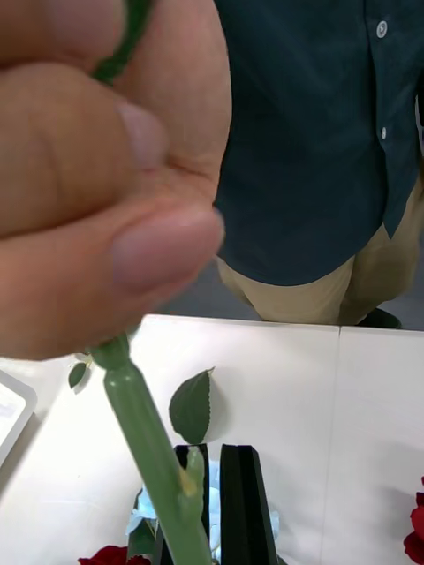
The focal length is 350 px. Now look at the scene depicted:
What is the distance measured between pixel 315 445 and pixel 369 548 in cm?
10.2

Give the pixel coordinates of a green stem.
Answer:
[155, 458]

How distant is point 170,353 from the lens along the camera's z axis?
556 mm

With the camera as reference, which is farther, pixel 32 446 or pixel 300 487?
pixel 32 446

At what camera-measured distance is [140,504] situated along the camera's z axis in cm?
36.3

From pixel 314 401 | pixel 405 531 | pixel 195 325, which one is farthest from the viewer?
pixel 195 325

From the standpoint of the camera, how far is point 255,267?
0.426 m

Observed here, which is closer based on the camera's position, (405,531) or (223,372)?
(405,531)

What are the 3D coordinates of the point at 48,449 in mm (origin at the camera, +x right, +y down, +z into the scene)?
(-241, 252, 520)

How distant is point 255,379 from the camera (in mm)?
480

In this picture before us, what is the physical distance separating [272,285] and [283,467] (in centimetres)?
21.8

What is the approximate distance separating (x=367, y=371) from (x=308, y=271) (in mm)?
151

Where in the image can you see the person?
[326,133]

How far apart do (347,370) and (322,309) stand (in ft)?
0.299

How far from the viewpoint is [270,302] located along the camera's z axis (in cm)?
49.1

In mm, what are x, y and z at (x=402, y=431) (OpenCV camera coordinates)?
(217, 165, 384)

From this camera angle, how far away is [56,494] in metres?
0.472

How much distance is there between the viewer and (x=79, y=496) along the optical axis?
0.459 metres

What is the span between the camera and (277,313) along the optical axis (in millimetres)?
508
